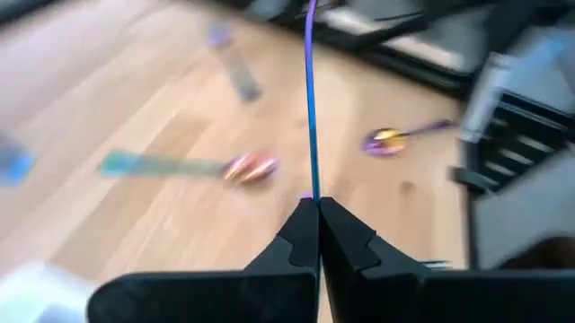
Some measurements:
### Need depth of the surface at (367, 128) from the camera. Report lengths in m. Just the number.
0.468

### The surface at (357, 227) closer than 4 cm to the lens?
no

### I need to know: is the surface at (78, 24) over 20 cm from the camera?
yes

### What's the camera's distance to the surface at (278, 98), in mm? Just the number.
465

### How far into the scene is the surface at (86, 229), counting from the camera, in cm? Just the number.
28.9

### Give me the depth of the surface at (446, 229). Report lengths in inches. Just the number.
15.1

